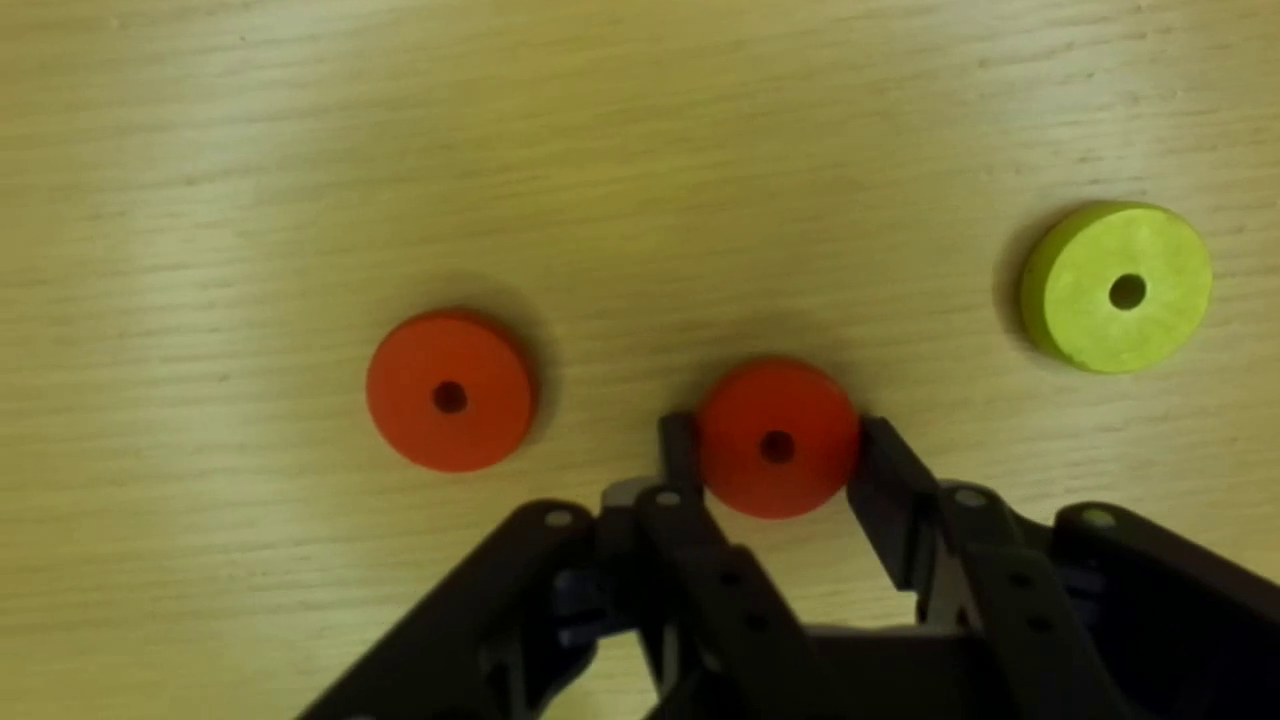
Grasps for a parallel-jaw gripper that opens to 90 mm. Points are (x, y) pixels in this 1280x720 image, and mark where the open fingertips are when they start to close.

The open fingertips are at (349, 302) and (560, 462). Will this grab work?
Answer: Yes

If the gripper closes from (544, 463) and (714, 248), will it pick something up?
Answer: No

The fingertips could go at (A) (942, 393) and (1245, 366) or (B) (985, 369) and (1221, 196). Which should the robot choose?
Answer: B

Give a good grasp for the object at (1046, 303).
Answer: [[1049, 409], [1157, 151]]

